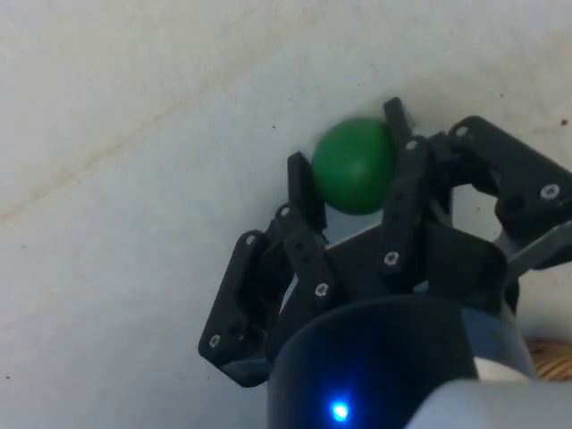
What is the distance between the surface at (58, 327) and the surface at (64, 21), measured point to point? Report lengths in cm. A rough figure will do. 20 cm.
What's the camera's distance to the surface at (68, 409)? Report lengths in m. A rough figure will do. 0.40 m.
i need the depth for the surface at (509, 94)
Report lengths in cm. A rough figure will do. 24 cm.
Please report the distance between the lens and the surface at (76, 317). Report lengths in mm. 350 mm.
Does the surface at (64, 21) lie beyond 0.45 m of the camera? Nope.
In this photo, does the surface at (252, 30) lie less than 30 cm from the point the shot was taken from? Yep.
